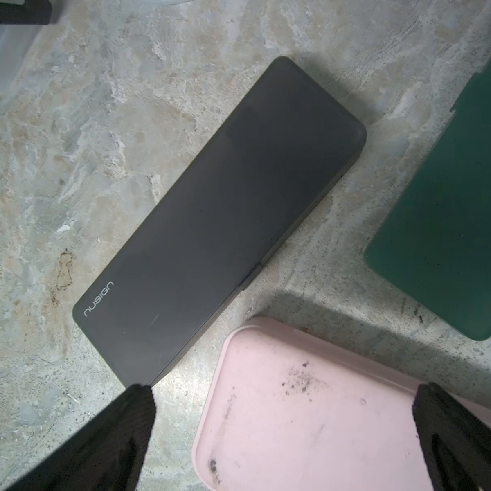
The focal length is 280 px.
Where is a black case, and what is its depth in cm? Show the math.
Location: (287, 144)
Edge pixels: (102, 356), (328, 94)
Span in the image = √((328 - 102)² + (356 - 94)²) = 346 px
True span ≈ 19.4 cm
Depth = focal length × true span / span in the image = 280 × 19.4 / 346 = 15.7 cm
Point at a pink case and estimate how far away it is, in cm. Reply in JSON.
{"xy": [309, 420], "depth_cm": 14.0}
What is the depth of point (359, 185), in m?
0.17
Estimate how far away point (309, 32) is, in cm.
17.7
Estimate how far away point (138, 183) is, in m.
0.20
